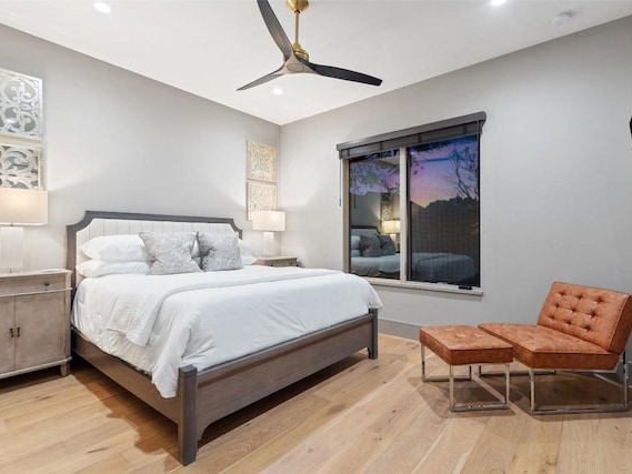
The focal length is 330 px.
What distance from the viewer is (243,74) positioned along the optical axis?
3580mm

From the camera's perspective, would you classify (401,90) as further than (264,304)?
Yes

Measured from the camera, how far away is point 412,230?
3.94 metres

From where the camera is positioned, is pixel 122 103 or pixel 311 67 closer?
pixel 311 67

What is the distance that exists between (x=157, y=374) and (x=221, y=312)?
1.40ft

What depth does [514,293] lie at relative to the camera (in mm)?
3075

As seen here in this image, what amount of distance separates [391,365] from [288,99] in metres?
3.28

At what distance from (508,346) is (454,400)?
52 cm

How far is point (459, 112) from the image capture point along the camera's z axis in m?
3.42

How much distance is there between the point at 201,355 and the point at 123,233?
2231 mm

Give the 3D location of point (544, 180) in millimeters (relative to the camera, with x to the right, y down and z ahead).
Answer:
(2038, -503, 2911)

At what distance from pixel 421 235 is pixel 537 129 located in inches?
59.9

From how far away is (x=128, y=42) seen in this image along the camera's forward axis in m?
3.03

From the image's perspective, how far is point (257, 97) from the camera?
411cm

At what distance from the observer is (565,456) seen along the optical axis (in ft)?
5.57

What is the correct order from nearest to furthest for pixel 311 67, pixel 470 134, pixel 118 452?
1. pixel 118 452
2. pixel 311 67
3. pixel 470 134

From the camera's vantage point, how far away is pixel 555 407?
2.16m

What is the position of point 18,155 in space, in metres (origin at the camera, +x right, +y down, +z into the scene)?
(-2.52, -0.69, 2.88)

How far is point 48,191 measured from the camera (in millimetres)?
3041

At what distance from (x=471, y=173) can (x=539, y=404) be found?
2191 mm

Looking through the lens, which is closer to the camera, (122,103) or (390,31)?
(390,31)

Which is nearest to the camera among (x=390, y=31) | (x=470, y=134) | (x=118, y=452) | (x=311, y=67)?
(x=118, y=452)

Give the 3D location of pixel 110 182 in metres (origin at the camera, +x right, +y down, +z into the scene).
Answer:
(-2.09, -0.55, 3.43)
